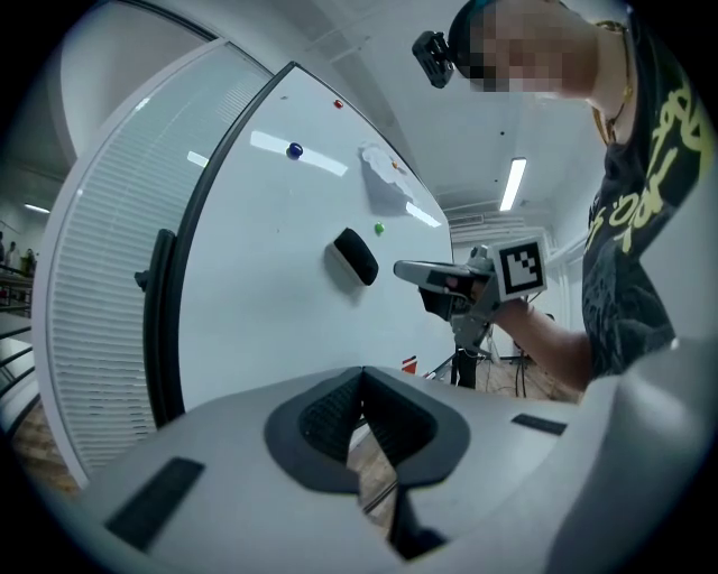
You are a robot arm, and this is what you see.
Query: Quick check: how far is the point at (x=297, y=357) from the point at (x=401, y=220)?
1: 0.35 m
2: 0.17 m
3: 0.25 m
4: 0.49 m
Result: 4
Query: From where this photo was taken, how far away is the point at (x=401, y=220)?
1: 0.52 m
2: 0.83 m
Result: 1
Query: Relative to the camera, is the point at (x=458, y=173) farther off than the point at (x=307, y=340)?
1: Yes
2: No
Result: 1
